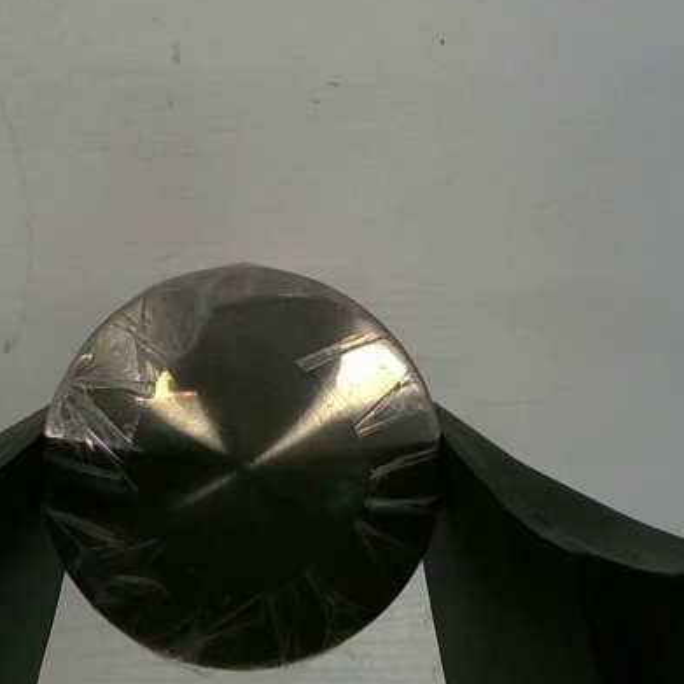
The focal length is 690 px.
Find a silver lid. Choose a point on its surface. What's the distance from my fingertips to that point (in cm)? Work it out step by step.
Where the fingertips would meet: at (249, 412), depth ≈ 14.9 cm
Silver lid: at (240, 483), depth ≈ 11.0 cm
Ahead = object depth - fingertip depth = 11.0 - 14.9 = -3.9 cm
Right of the fingertips ≈ 0.0 cm
Down from the fingertips ≈ 0.7 cm
Straight-line distance = sqrt(ahead^2 + right^2 + down^2) = sqrt((-3.9)^2 + 0.0^2 + 0.7^2) = 4.0 cm
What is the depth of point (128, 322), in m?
0.12
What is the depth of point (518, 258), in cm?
27.6
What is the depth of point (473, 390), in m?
0.27
